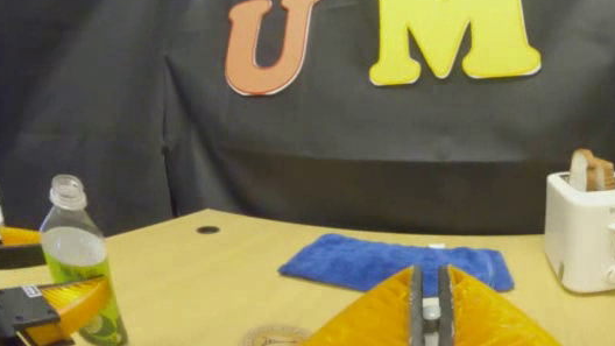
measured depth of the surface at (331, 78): 81.4 centimeters.
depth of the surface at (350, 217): 85.1 centimeters.
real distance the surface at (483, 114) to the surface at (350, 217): 39.1 centimeters.
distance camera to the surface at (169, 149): 117.2 centimeters.
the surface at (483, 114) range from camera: 61.8 centimeters.
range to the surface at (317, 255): 65.1 centimeters.
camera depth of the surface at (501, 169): 61.8 centimeters.
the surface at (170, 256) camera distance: 73.4 centimeters.
